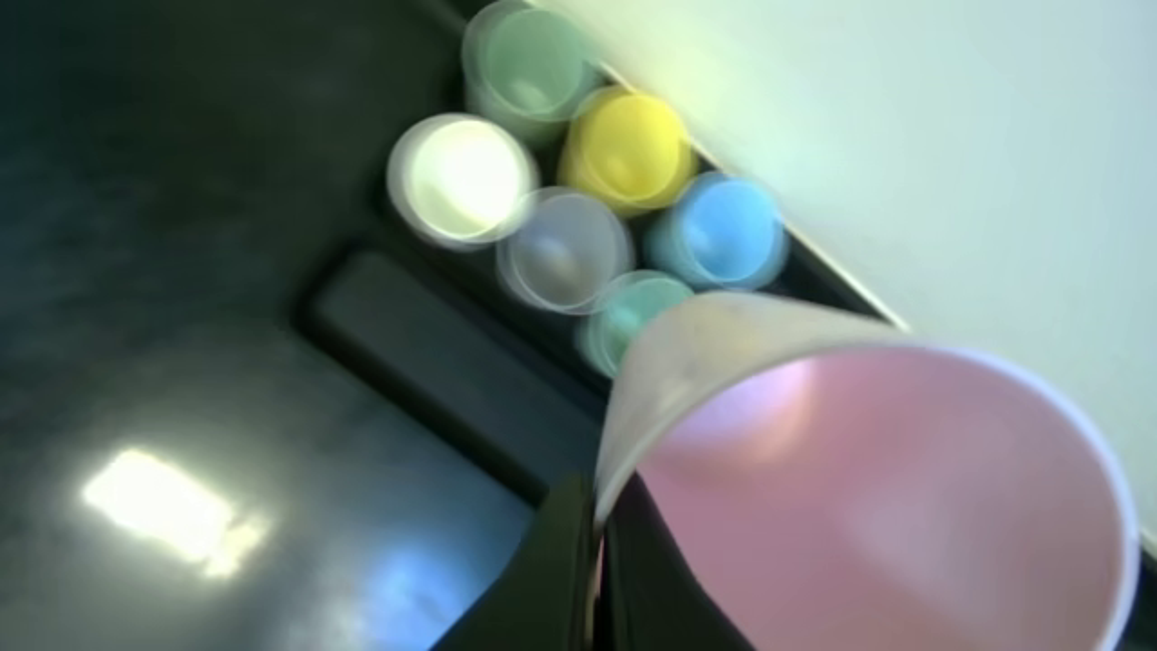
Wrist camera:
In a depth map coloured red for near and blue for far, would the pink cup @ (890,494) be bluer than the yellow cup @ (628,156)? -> no
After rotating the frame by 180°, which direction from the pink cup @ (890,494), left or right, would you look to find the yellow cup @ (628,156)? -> right
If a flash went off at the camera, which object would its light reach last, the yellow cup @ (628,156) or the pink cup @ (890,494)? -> the yellow cup
